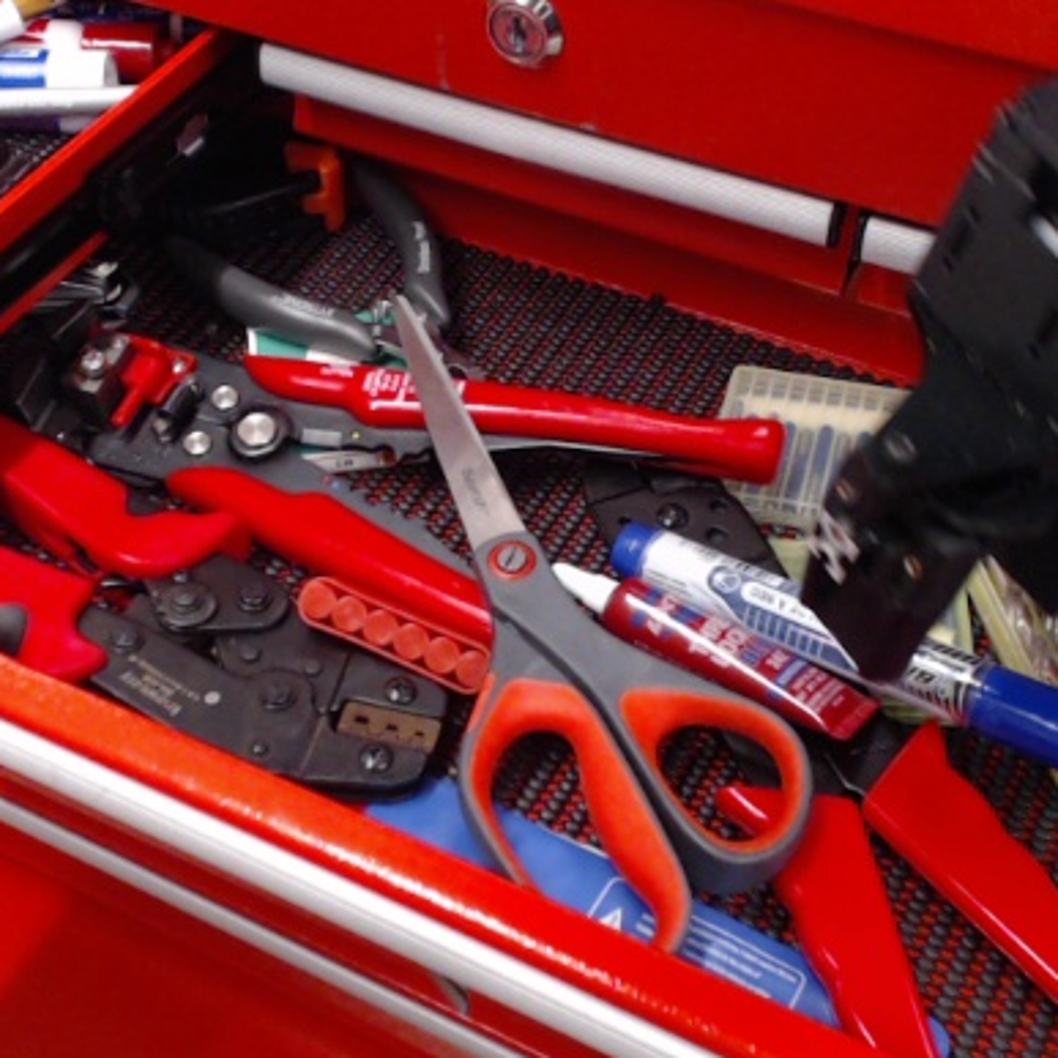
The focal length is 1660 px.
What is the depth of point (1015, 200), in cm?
28.5
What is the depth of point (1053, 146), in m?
0.275
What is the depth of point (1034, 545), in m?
0.360
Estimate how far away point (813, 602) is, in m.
0.338
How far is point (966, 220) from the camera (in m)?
0.296
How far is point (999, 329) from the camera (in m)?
0.297
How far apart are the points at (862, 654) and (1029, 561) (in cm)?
6.2
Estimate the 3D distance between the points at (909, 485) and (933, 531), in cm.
1.8
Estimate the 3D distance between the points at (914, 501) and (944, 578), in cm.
1.6
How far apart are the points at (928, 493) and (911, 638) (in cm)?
3.4
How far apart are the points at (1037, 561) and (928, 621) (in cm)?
6.2
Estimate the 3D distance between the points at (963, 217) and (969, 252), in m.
0.006
